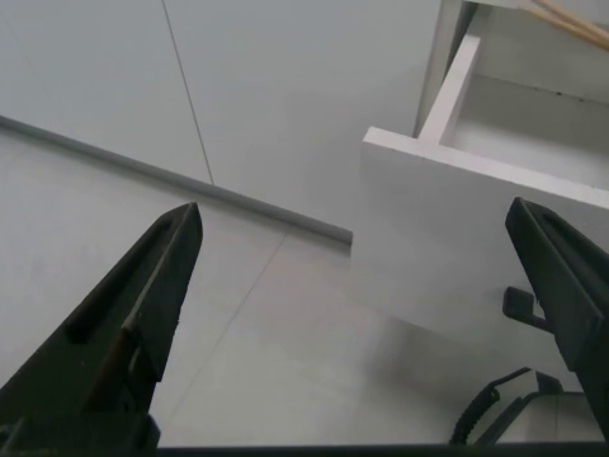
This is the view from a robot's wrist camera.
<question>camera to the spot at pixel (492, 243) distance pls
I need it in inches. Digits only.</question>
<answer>11.2</answer>
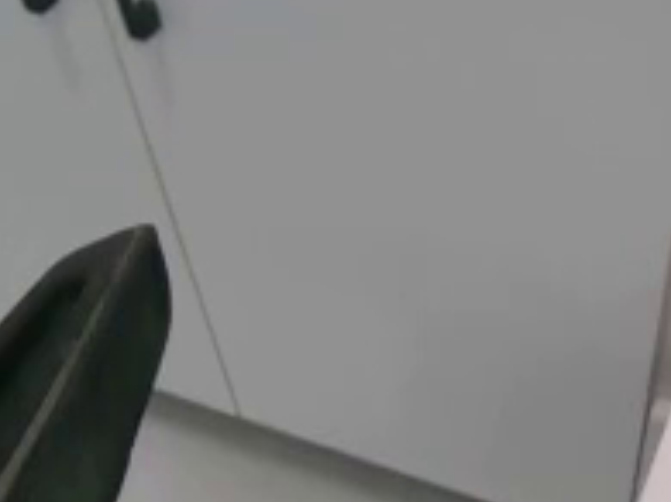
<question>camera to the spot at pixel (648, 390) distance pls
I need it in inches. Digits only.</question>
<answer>29.5</answer>
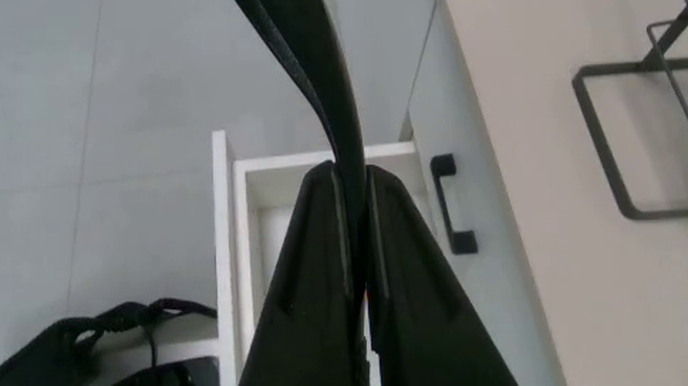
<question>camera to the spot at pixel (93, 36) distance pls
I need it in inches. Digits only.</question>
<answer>53.5</answer>
